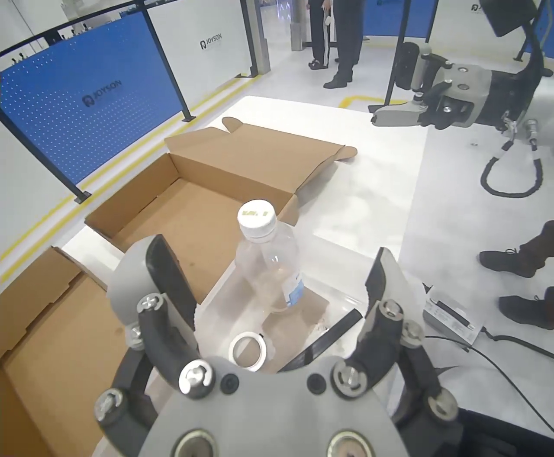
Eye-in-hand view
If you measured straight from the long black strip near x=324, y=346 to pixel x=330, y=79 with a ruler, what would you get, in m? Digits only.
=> 3.298
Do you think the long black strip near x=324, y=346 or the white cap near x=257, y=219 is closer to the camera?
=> white cap
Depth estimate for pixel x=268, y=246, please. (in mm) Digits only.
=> 176
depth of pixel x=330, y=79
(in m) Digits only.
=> 2.615
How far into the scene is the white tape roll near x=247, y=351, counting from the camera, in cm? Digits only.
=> 27.0
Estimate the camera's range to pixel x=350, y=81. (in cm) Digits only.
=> 246.3
